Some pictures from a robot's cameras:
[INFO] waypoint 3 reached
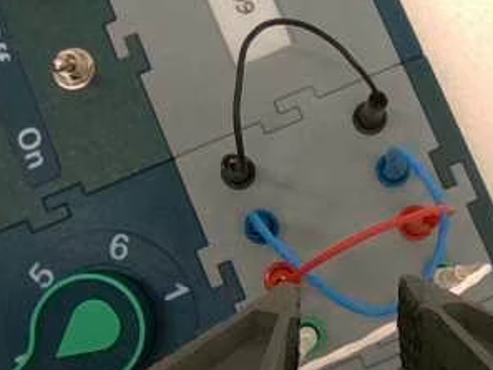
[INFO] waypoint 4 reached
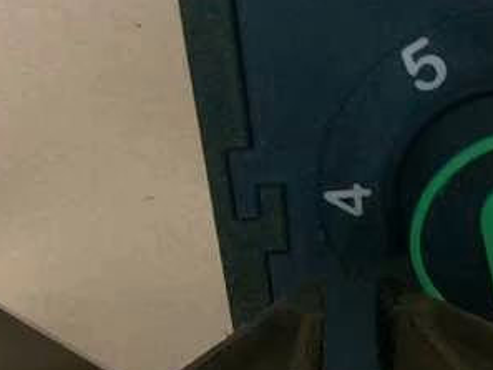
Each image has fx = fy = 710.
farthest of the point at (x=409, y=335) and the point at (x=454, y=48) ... the point at (x=454, y=48)
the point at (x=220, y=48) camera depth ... 13.8 cm
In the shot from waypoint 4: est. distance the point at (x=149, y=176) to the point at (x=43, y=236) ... 5.0 cm
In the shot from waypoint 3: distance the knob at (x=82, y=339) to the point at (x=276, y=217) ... 8.4 cm
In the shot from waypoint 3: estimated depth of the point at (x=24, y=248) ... 28.8 cm
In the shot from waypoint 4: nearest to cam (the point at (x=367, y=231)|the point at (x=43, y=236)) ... the point at (x=367, y=231)
